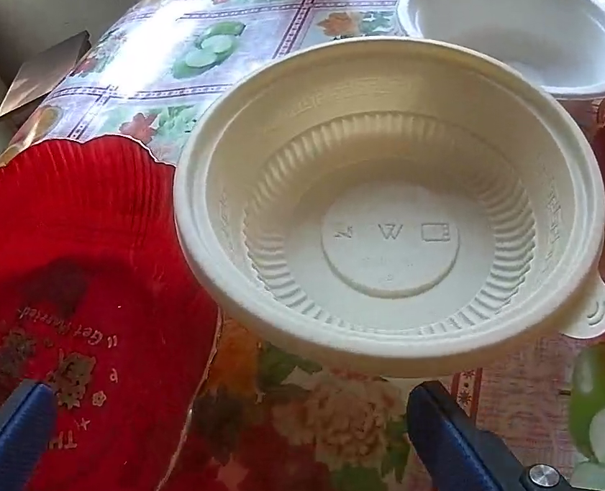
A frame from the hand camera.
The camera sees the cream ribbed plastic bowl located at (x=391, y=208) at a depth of 185 millimetres.
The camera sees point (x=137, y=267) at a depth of 185 millimetres.
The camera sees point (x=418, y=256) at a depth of 170 millimetres.
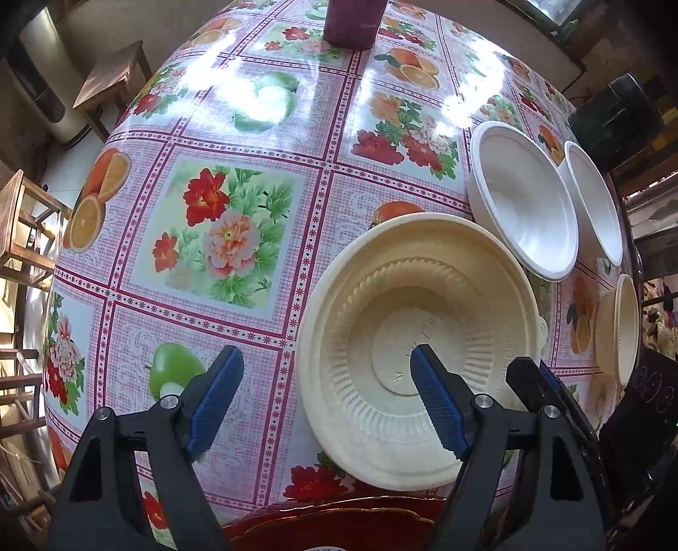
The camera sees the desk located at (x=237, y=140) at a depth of 164 millimetres.
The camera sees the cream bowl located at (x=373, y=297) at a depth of 156 millimetres.
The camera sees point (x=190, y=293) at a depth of 141 millimetres.
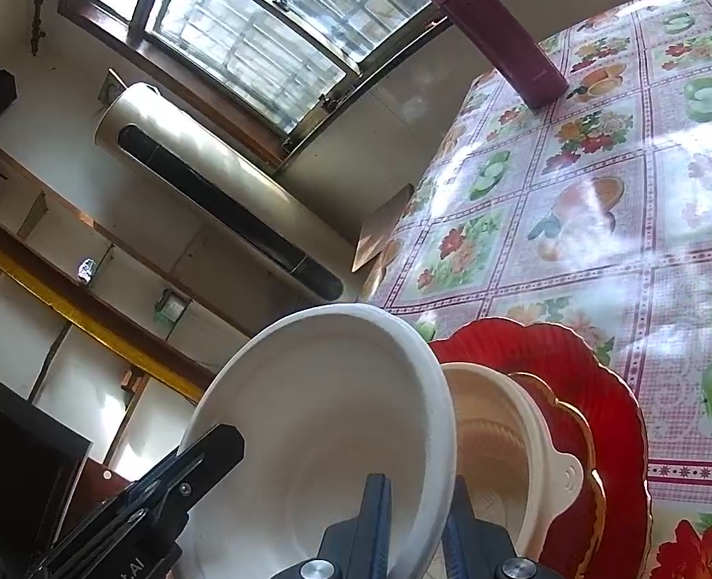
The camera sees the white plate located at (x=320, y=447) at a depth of 170 millimetres.
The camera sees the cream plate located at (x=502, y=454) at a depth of 172 millimetres.
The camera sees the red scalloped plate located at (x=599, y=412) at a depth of 136 millimetres.
